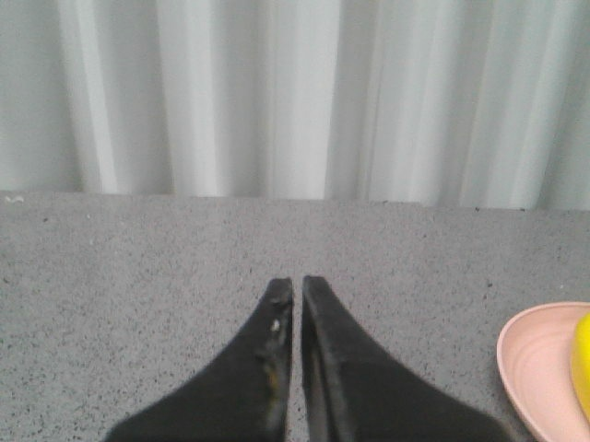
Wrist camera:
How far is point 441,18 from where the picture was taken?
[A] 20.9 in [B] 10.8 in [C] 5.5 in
A
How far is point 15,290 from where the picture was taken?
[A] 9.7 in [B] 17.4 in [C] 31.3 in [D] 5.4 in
B
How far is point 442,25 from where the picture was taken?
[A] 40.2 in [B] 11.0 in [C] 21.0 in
C
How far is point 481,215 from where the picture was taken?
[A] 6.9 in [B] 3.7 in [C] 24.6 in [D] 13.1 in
C
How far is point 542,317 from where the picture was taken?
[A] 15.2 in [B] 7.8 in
A
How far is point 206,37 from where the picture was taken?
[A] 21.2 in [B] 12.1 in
A
